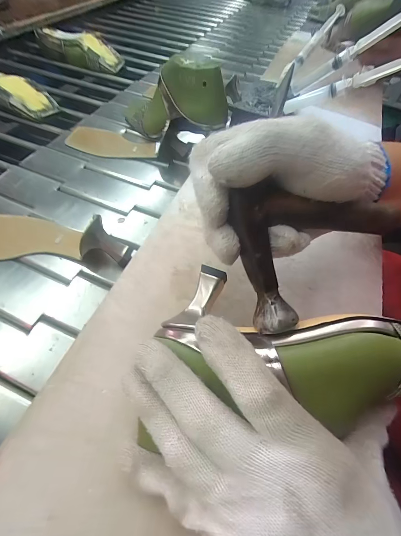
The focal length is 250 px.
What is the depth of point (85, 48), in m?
0.606
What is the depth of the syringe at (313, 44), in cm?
40.2
